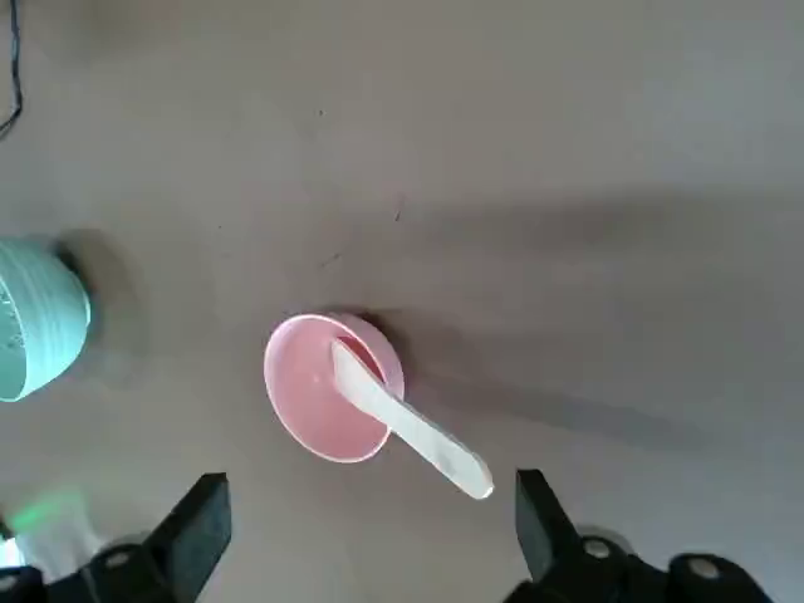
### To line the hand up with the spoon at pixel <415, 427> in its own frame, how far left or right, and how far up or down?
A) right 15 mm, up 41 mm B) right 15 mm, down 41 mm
B

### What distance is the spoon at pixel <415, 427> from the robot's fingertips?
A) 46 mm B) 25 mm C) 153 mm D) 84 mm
C

